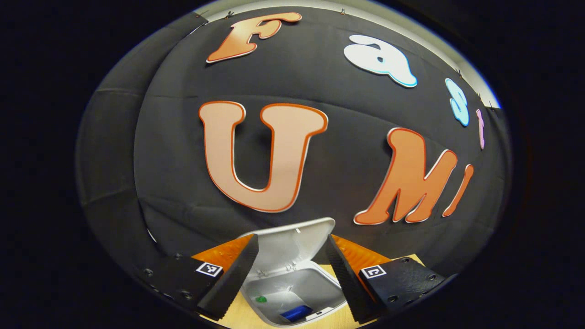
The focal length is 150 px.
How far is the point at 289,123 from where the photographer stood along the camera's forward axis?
1.007 ft

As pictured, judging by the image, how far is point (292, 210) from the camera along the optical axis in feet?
1.269

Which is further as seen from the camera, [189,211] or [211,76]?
[189,211]

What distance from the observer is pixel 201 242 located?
0.467 m

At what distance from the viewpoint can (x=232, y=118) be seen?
12.68 inches

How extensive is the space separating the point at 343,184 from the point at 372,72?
0.371 m

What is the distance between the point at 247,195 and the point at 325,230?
0.228 meters

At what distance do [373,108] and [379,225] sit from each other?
0.407 metres

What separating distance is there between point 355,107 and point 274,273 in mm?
493

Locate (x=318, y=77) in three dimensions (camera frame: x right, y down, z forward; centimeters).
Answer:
(6.1, -25.5, 29.3)

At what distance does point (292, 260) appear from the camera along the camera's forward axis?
28.6 centimetres

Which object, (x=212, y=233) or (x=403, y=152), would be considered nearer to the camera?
(x=403, y=152)

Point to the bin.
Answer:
(292, 297)

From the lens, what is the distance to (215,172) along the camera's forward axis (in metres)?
0.369

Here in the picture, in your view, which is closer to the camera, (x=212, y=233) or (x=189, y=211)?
(x=189, y=211)

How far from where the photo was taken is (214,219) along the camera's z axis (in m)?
0.422

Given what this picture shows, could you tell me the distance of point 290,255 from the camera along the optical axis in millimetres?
272

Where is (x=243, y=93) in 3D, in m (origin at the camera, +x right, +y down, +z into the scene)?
(-0.125, -0.213, 0.307)
